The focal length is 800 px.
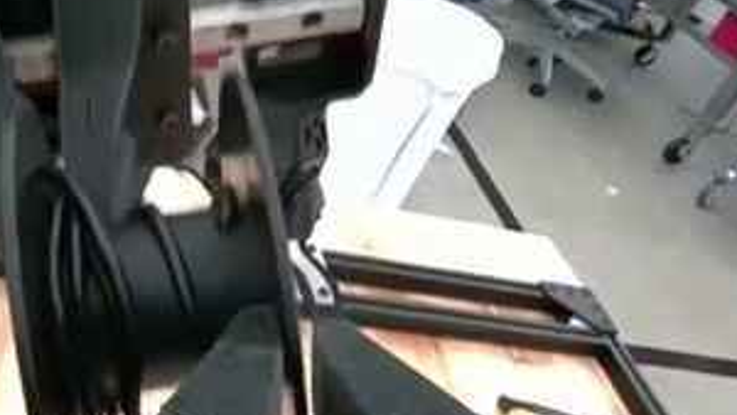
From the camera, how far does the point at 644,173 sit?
134.33 inches

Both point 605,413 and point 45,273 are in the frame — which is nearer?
point 45,273

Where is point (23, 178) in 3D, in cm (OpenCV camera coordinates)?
(-5.3, -0.5, 11.5)

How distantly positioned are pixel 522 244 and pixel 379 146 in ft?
3.47

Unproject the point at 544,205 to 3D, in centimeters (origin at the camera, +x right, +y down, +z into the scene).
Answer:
(57.2, -0.7, 283.9)

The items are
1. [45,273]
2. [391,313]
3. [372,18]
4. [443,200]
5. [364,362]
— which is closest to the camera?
[364,362]

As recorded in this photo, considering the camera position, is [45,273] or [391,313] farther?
[391,313]

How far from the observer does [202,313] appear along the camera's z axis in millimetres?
119

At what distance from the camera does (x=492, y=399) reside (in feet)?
2.27

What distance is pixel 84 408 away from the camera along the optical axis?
0.372ft

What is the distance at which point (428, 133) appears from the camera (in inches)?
78.30

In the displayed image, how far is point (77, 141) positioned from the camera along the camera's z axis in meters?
0.14

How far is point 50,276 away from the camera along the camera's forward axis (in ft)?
0.37

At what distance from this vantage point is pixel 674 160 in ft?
11.82

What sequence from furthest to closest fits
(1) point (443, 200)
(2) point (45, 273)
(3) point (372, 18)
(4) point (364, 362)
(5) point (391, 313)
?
(1) point (443, 200) > (5) point (391, 313) > (3) point (372, 18) > (2) point (45, 273) > (4) point (364, 362)

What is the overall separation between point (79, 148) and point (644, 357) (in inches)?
93.70

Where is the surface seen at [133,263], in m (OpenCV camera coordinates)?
(-0.037, 0.009, 0.121)

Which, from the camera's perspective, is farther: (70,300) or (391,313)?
(391,313)

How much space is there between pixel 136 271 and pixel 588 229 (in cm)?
281.4

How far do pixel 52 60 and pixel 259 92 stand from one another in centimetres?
5.5

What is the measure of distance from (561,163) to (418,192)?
0.82 metres

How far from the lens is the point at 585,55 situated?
4.28 m

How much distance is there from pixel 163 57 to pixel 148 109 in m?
0.01
